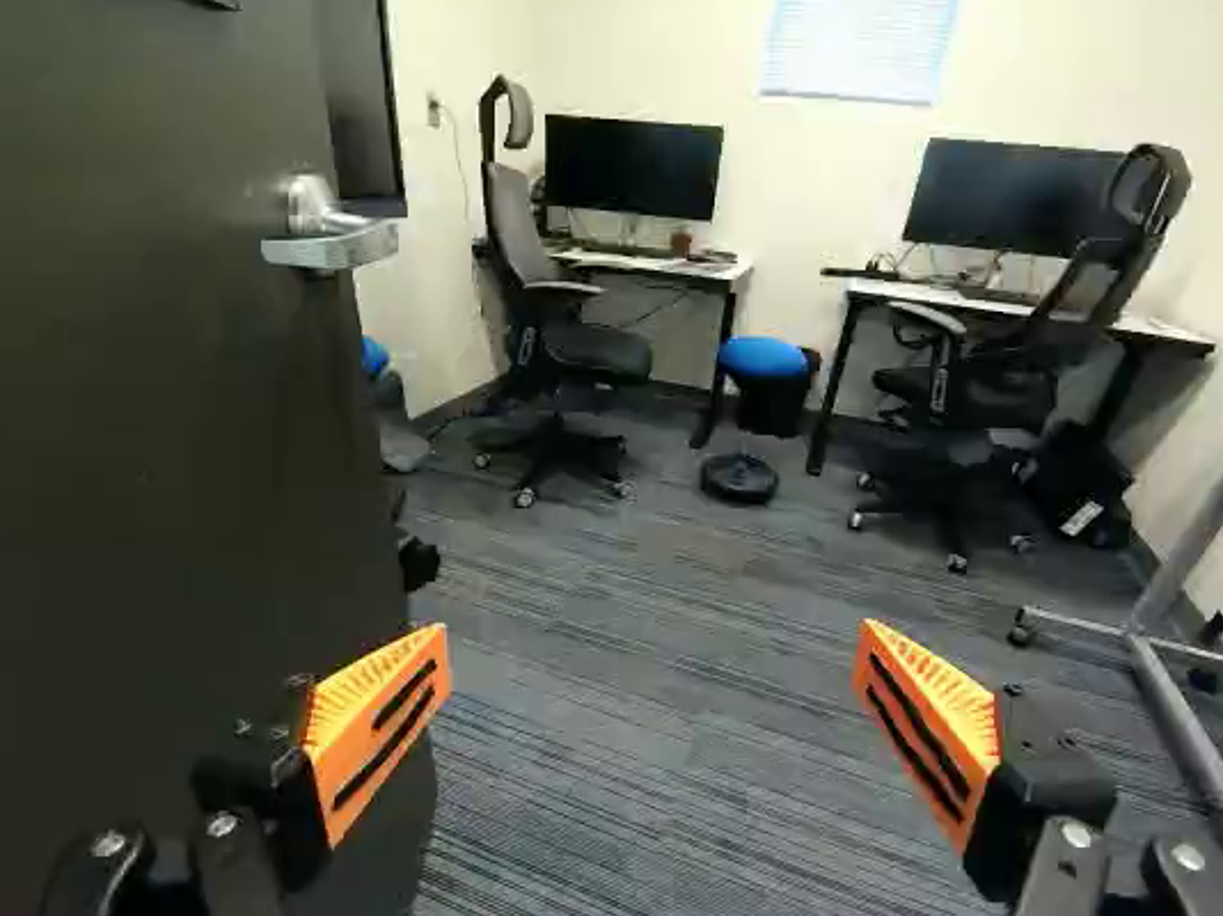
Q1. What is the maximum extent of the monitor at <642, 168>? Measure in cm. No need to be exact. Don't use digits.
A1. Seventy-nine centimetres

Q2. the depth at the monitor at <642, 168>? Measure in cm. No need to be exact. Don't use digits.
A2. Two hundred forty centimetres

